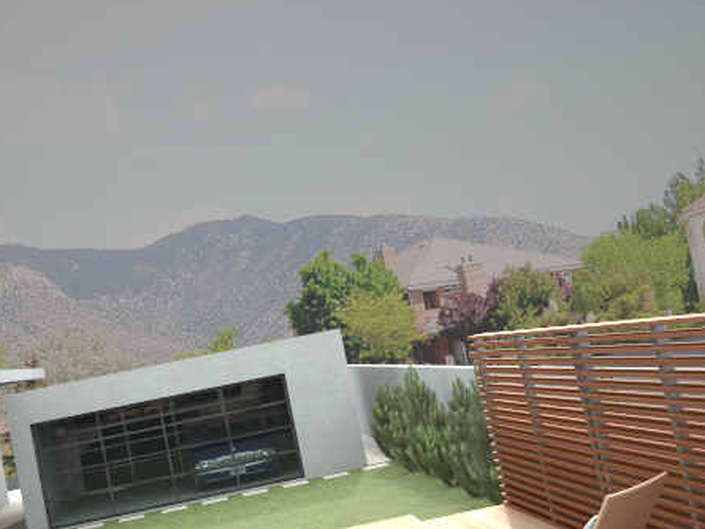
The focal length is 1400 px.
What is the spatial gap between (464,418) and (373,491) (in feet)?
12.6

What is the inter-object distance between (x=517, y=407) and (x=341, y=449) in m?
15.3

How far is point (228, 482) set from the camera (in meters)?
27.9

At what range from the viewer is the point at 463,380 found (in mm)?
22311

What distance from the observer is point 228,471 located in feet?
91.5

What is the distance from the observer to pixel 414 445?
2363 cm

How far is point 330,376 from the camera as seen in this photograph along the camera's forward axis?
28127mm

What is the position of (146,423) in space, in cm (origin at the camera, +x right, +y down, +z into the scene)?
(-410, 316, 2774)

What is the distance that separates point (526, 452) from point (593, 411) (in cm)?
239

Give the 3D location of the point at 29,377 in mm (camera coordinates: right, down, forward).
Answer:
(-7657, 2682, 32857)

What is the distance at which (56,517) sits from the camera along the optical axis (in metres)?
27.4

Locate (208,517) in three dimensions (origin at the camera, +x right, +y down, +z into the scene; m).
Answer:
(-2.52, 4.39, 24.42)

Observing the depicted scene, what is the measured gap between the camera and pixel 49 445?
90.1ft

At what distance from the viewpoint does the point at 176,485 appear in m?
27.7

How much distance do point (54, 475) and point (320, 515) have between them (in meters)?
8.01

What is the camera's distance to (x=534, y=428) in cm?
1256
